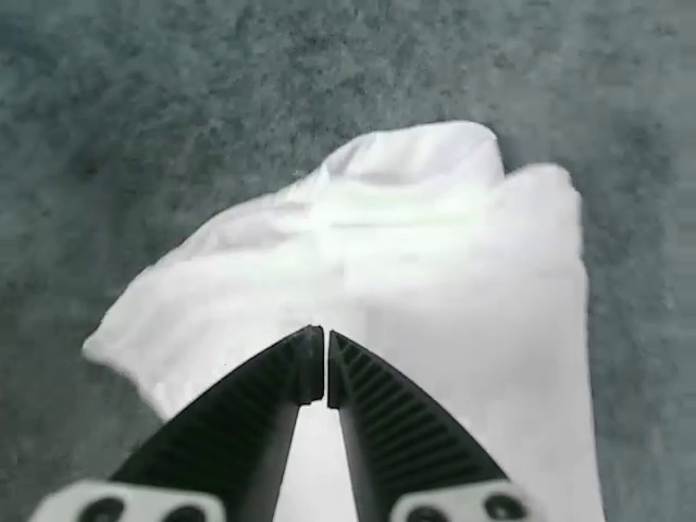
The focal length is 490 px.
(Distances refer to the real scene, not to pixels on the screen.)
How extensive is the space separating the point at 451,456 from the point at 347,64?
122 millimetres

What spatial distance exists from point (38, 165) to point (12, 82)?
2.6cm

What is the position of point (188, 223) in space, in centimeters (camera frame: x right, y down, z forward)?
(-5.8, -1.3, 16.9)

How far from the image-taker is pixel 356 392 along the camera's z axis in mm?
107

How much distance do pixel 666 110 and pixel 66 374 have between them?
0.767 feet

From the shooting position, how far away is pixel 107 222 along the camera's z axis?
16.7 centimetres

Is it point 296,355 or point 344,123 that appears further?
point 344,123

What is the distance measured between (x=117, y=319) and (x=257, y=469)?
0.115 meters

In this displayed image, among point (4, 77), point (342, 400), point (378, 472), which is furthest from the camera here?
point (4, 77)

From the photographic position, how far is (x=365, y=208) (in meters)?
0.158

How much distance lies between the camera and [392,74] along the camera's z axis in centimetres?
15.9

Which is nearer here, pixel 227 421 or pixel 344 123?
pixel 227 421

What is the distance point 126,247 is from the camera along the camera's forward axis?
170 mm

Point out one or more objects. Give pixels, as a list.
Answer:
- white shirt (435, 272)

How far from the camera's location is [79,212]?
0.166m

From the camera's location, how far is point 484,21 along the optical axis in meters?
0.156

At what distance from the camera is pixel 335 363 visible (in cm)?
12.0

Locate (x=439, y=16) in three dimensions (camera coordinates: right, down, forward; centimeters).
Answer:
(2.6, -7.7, 15.5)
